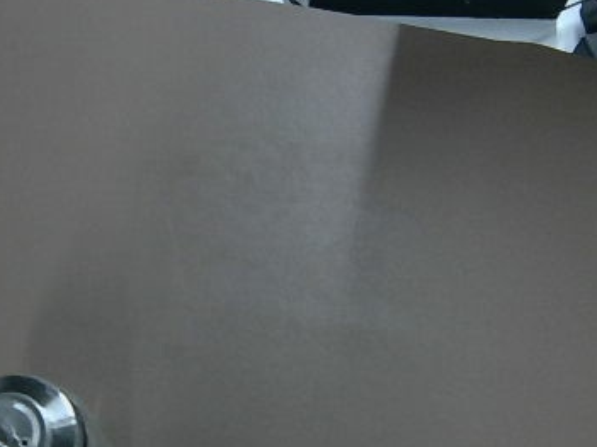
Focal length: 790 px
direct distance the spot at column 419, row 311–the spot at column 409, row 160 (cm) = 10.8
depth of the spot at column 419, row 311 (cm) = 49.7
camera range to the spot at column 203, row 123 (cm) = 54.2
